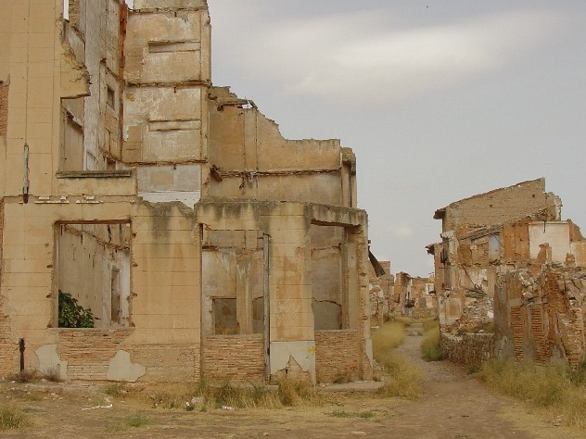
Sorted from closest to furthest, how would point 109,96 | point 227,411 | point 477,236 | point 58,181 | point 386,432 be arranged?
1. point 386,432
2. point 227,411
3. point 58,181
4. point 109,96
5. point 477,236

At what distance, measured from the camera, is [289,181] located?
28425 mm

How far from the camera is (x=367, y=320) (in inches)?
744

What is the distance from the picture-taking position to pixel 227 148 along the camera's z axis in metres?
28.4

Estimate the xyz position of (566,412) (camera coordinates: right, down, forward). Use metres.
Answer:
(4.41, 3.12, 13.17)

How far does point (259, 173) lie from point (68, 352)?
12.9 meters

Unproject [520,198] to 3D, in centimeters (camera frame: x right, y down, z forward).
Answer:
(1090, -100, 3882)

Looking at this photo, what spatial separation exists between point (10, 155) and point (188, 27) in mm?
11150

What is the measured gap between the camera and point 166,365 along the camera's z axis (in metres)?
16.7

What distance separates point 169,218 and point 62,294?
11.3ft

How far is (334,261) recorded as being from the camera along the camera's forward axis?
2727cm

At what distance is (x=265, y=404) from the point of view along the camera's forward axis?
15.4 m

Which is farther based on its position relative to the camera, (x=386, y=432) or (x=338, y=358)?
(x=338, y=358)

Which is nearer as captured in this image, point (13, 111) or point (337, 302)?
point (13, 111)

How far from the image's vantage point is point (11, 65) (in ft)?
58.3

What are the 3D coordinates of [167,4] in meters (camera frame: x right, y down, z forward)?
(-4.33, -7.42, 27.42)

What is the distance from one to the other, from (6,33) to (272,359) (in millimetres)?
9401

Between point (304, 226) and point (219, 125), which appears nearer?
point (304, 226)

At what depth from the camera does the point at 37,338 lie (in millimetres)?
16810

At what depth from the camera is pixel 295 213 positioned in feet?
57.4

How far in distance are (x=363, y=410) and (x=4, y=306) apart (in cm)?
785

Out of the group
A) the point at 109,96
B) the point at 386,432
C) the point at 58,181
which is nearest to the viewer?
the point at 386,432

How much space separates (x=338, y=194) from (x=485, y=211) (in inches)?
531
